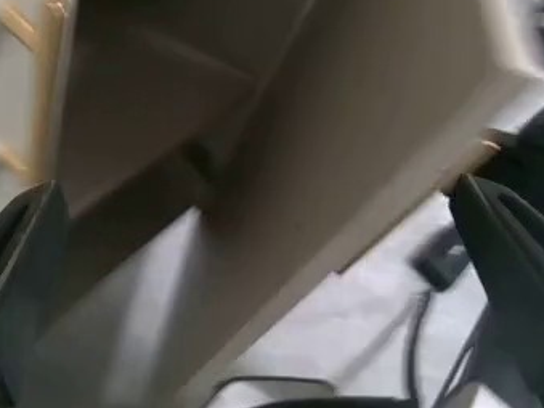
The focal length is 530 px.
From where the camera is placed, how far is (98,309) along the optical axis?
836 mm

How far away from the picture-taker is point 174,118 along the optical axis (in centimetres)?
58.5

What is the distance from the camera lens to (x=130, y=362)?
2.688 feet

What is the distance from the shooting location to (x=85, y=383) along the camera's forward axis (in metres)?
0.77

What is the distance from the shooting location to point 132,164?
1.726ft

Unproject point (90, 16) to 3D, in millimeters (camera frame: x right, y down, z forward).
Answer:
(-225, -232, 637)

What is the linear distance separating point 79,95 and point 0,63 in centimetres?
35.2

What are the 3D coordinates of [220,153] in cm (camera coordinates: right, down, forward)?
(-7.7, -7.4, 77.5)

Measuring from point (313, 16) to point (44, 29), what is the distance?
0.42 meters

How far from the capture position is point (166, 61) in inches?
24.99

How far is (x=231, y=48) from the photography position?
0.67m

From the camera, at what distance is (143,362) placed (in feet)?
2.72

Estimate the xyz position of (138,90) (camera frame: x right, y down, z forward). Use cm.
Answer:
(-15.2, -12.8, 58.8)

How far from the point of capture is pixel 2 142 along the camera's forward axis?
0.26m
